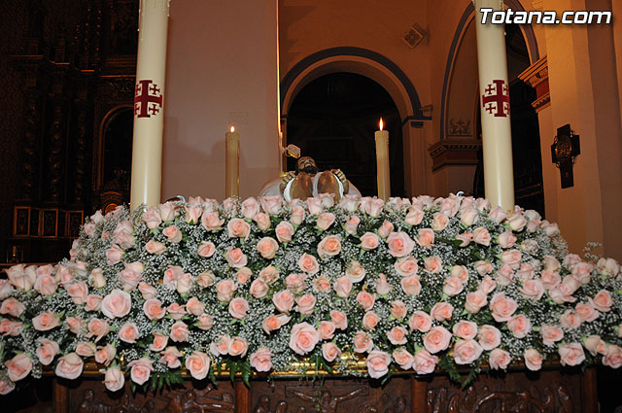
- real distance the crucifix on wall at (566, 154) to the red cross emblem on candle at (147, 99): 345 centimetres.
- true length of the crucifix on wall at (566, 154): 47 centimetres.
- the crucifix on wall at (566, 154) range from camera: 449 centimetres.
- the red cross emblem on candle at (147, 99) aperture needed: 10 centimetres.
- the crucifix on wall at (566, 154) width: 22 centimetres.
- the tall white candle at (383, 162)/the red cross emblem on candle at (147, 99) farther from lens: The tall white candle.
